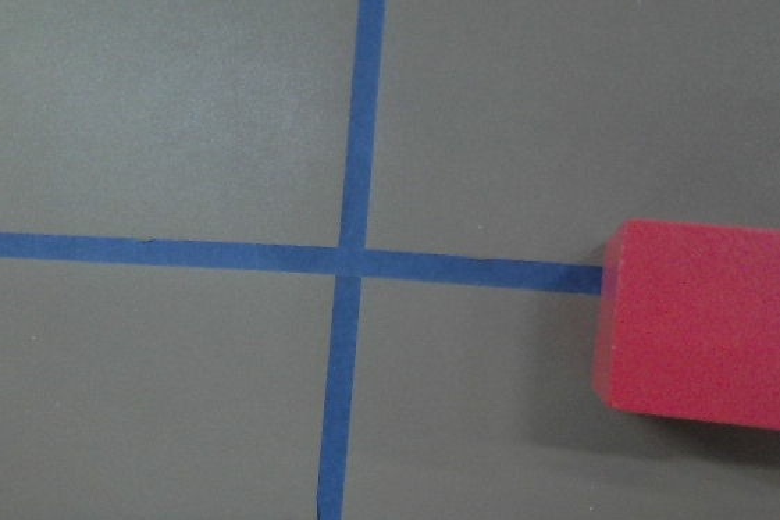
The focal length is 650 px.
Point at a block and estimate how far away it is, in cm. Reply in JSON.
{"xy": [708, 335], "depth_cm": 16.7}
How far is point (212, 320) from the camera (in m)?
0.24
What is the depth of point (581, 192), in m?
0.22
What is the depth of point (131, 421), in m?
0.25
